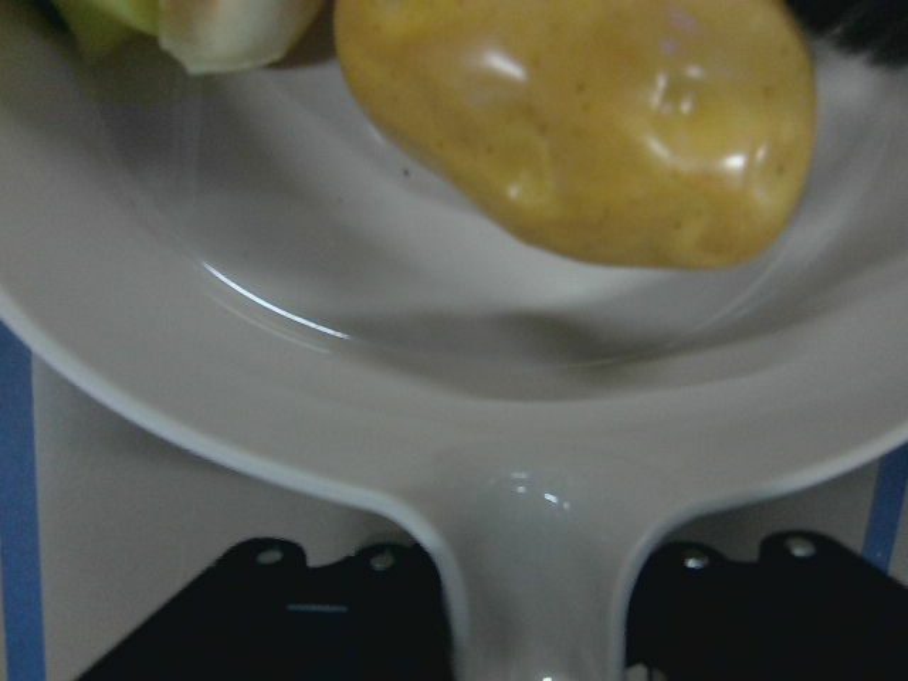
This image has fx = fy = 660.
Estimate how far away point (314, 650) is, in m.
0.090
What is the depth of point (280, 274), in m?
0.159
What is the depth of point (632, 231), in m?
0.126
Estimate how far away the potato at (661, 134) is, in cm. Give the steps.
Real size ≈ 8.3 cm
Edges: (386, 134), (815, 134)
Apparent size = 815 − 386 = 429 px
Distance from the camera = focal length × real size / apparent size = 660 × 8.3 / 429 = 12.8 cm
